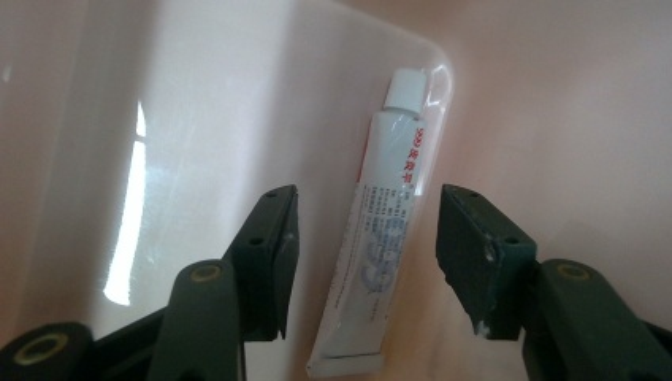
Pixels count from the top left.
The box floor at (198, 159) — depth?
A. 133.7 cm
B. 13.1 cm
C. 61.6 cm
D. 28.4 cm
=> B
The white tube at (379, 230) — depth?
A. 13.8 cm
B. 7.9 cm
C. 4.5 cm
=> A
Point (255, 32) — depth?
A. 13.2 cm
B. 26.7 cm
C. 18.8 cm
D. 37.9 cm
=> A
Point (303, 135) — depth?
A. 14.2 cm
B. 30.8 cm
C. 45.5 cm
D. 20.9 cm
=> A
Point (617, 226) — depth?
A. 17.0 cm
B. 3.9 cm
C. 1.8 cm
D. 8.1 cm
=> D
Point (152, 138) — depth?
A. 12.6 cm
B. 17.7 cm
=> A
